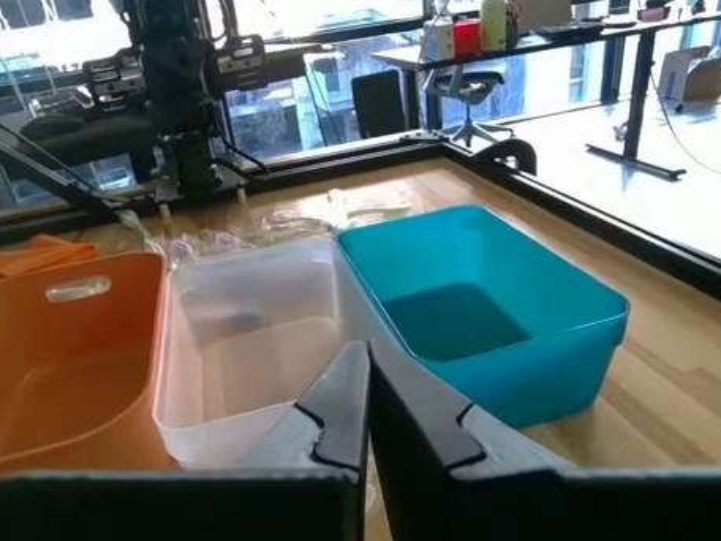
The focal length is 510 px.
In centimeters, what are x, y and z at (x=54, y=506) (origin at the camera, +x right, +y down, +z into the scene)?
(-2.0, 1.6, 3.2)

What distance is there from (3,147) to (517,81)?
4004 millimetres

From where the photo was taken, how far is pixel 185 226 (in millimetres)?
637

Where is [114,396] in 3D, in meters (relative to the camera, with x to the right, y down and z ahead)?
(-0.180, 0.092, 0.361)

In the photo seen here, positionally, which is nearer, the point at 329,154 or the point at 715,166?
the point at 329,154

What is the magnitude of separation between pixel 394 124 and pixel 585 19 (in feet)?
4.14

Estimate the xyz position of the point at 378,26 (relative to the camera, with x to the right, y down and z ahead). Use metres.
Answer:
(0.119, -1.708, 3.579)

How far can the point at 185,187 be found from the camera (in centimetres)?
69.7

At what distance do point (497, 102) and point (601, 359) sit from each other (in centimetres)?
409.5

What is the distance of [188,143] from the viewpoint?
67.1cm

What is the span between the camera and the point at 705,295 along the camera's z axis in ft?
1.30

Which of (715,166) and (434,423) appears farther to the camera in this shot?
(715,166)

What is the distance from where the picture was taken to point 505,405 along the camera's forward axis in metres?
0.28

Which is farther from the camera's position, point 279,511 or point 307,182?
point 307,182

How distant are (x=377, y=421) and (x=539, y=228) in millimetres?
480

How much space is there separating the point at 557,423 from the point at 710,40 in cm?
537.6

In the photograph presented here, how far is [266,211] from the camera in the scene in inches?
26.08

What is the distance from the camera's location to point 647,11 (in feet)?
9.83

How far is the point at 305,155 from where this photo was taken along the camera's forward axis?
0.83 m

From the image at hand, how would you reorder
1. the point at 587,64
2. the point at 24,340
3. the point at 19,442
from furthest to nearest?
1. the point at 587,64
2. the point at 24,340
3. the point at 19,442

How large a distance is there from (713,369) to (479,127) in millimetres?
3866

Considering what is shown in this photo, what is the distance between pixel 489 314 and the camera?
0.40 m

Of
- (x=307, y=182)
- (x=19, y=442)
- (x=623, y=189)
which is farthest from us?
(x=623, y=189)
